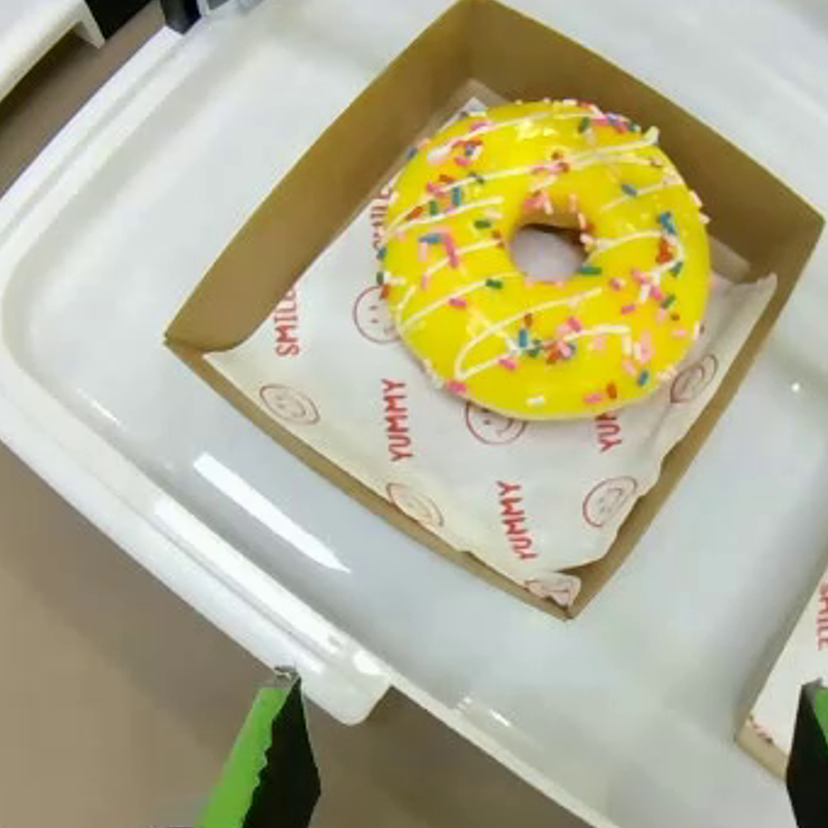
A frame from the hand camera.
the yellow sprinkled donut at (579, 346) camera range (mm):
223
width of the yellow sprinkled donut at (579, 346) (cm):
9.0
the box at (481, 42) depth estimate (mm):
255
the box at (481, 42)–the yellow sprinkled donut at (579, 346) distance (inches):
4.3
